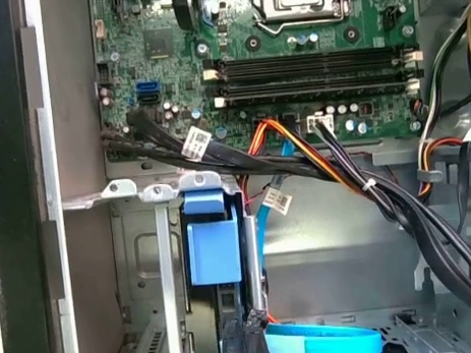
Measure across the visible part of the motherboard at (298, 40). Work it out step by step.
True size ≈ 24.6 cm
Opposite edges: (94, 40), (415, 40)
Size in pixels = 415 − 94 = 321 px
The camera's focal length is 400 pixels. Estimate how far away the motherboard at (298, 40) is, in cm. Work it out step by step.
Distance from the camera = focal length × true size ÷ size in pixels = 400 × 24.6 ÷ 321 = 30.7 cm
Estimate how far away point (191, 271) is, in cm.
17.1
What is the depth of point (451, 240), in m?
0.230
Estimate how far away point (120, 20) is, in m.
0.305
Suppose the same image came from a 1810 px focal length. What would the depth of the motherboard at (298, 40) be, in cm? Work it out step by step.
Distance from the camera = focal length × true size ÷ size in pixels = 1810 × 24.6 ÷ 321 = 138.7 cm
